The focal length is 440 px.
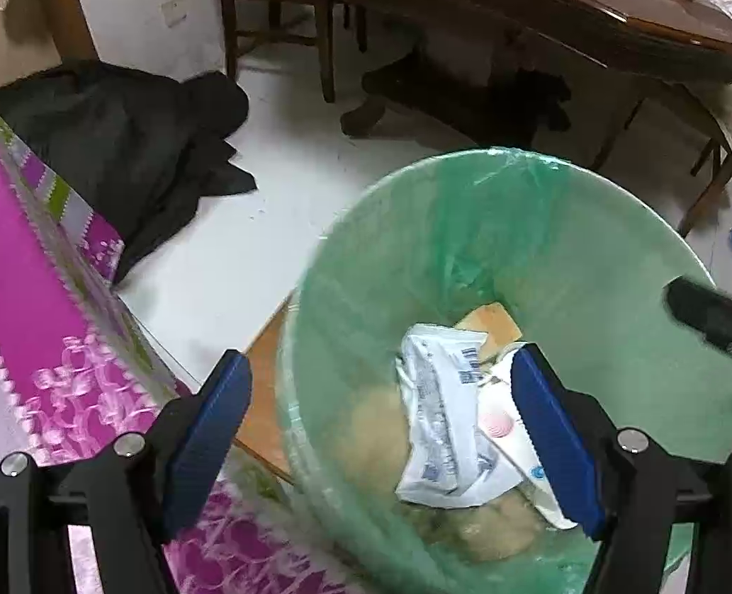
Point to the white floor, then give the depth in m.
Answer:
(237, 255), 1.067 m

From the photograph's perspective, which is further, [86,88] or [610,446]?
[86,88]

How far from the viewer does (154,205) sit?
3.416 ft

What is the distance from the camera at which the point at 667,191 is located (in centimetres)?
116.5

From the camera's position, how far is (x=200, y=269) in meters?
1.050

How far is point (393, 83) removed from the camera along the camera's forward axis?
1.095 meters

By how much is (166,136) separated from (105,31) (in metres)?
0.457

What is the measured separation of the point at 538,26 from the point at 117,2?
4.144 feet

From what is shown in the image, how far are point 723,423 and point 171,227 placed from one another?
3.874 feet

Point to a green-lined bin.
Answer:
(592, 263)

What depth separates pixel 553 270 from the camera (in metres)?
0.293

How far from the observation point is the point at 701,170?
122.1 centimetres

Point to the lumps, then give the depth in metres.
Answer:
(492, 532), 0.244 metres

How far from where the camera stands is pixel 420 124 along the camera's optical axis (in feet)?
4.152

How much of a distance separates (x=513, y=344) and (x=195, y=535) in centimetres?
27.3

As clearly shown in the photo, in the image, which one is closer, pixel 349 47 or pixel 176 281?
pixel 176 281

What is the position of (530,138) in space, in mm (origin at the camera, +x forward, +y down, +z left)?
(1009, -403, -425)

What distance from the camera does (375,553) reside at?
13.9 cm

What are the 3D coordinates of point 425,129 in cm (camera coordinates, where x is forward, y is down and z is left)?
(125.4, -51.1, -18.2)

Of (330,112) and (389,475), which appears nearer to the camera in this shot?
(389,475)
